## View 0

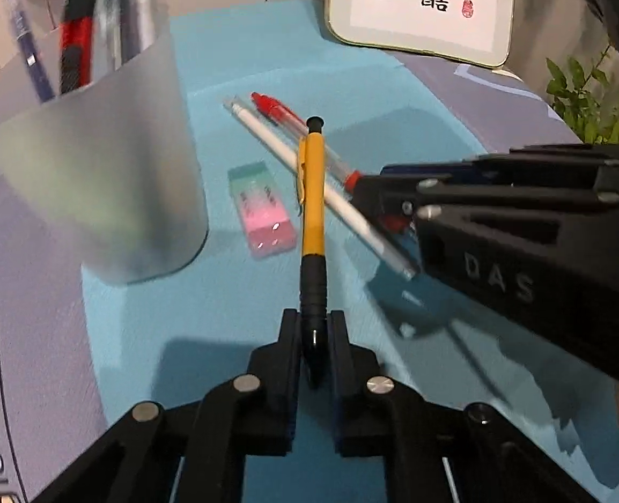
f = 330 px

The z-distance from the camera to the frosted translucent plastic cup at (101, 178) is 0.08 m.
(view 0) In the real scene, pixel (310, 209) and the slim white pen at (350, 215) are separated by 0.02 m, point to point.
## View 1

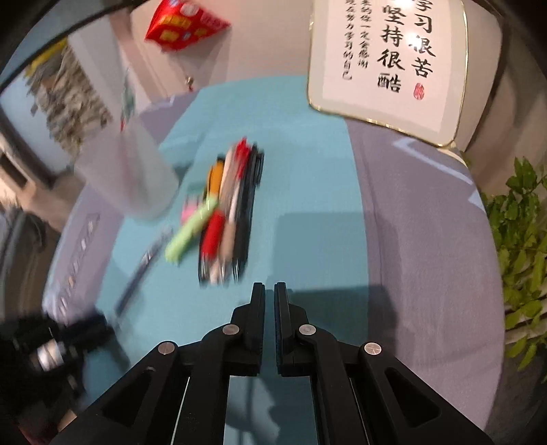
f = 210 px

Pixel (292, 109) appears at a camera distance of 0.24 m.
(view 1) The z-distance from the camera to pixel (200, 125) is 0.26 m.
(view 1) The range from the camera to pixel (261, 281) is 0.15 m.
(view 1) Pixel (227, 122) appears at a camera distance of 0.25 m.
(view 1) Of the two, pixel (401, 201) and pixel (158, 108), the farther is pixel (158, 108).
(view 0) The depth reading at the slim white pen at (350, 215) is 0.15 m.
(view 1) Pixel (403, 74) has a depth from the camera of 0.15 m.
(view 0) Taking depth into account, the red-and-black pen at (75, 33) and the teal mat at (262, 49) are 0.19 m apart.
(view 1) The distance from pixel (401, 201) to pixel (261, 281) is 0.14 m.
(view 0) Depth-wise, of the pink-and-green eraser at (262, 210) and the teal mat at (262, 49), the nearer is the pink-and-green eraser.
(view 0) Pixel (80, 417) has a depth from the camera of 0.10 m.
